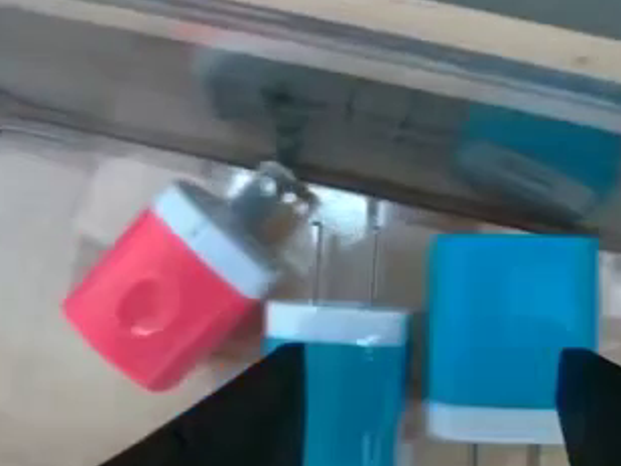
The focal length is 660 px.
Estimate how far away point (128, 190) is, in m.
0.16
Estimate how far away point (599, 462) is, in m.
0.09
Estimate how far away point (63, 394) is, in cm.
16.2
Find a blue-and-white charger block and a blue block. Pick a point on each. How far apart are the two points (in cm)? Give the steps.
Blue-and-white charger block: at (353, 337), depth ≈ 12.4 cm
Blue block: at (515, 281), depth ≈ 12.1 cm
Difference in the image plane ≈ 3.2 cm
Depth difference = 12.4 − 12.1 = 0.3 cm
Straight-line distance = √(difference in the image plane² + depth difference²) = √(3.2² + 0.3²) = 3.2 cm
